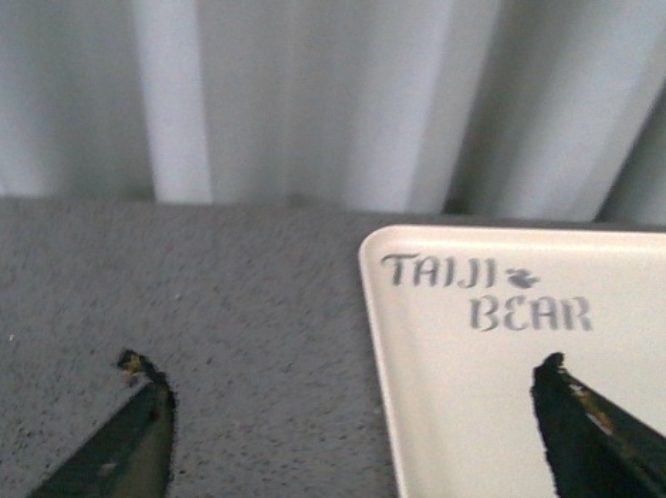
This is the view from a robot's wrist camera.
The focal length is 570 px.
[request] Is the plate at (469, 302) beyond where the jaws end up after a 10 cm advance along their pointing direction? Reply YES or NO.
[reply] YES
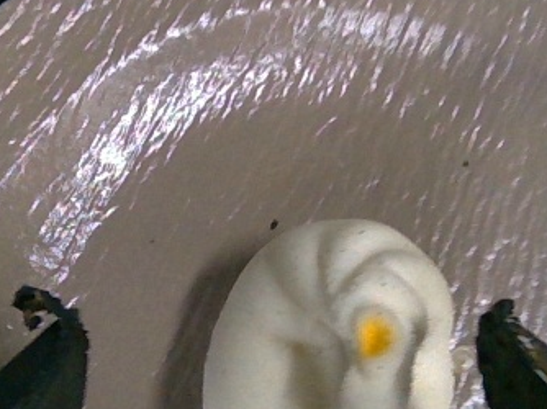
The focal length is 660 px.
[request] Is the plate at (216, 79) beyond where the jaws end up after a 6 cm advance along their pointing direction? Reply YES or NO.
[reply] YES
